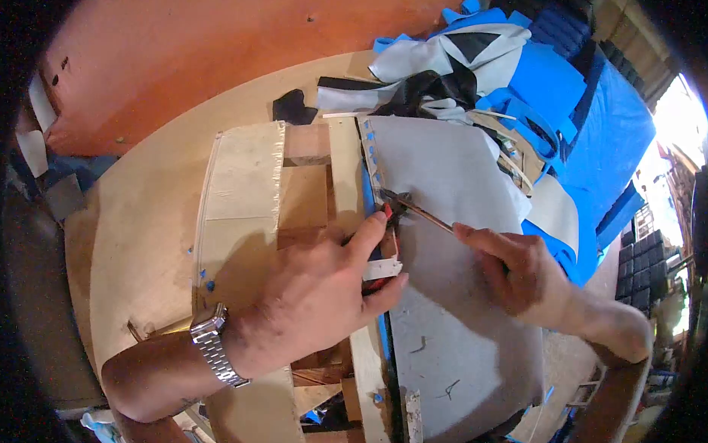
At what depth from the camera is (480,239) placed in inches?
6.83

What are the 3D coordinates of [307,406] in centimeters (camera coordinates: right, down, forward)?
(-12.5, 48.3, 45.7)

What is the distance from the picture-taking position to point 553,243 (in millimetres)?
1470

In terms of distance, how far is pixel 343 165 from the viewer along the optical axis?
0.250 metres

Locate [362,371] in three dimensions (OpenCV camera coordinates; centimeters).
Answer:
(0.7, 12.9, 17.0)

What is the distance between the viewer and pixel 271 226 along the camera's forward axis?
212mm

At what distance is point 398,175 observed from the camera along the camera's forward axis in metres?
0.241

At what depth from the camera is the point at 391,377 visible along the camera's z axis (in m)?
0.166

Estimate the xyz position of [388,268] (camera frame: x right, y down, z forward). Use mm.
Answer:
(27, 37, 178)

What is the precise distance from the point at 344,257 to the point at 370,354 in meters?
0.093

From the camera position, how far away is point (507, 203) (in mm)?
251

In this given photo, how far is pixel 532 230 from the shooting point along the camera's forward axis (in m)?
1.388

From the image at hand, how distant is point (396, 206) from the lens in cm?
22.8

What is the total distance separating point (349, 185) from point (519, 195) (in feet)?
3.064
